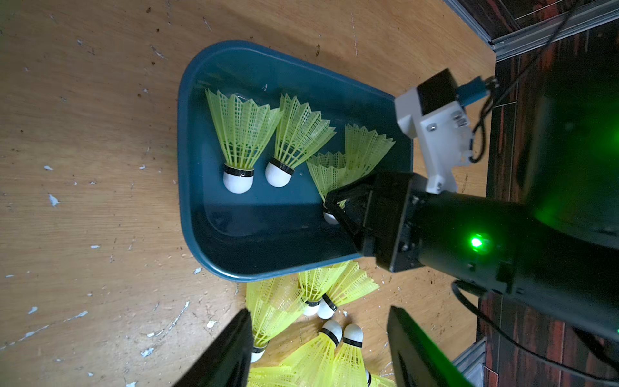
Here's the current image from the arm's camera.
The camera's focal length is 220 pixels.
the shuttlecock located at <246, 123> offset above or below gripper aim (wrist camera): 6 centimeters up.
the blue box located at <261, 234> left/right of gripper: Left.
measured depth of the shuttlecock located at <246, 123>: 17 centimeters.
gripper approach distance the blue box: 13 centimeters.
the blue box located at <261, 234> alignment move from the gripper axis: 6 centimeters left, 5 centimeters down.
